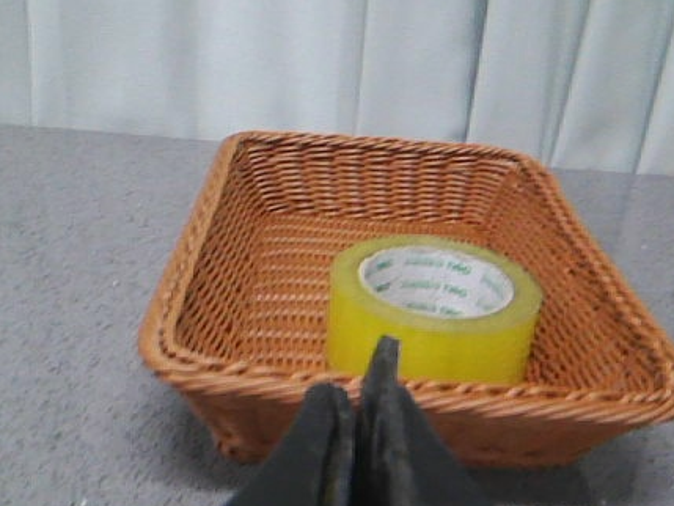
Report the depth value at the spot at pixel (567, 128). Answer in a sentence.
Measured from the camera, the spot at pixel (567, 128) is 79.0 cm away.

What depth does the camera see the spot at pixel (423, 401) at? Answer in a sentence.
Along the camera's viewing axis, the spot at pixel (423, 401) is 30.2 cm out.

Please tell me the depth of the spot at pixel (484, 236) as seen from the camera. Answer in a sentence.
The spot at pixel (484, 236) lies at roughly 59.0 cm from the camera.

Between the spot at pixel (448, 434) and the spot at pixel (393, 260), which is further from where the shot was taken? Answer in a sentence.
Seen from the camera, of the spot at pixel (393, 260) and the spot at pixel (448, 434) the further one is the spot at pixel (393, 260).

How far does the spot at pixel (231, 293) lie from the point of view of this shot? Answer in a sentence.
The depth of the spot at pixel (231, 293) is 44.9 cm.

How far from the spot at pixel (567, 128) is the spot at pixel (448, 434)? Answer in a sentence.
The straight-line distance between the spot at pixel (448, 434) and the spot at pixel (567, 128) is 54.1 cm.

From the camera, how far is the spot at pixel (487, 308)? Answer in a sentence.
The estimated depth of the spot at pixel (487, 308) from the camera is 41.9 cm.

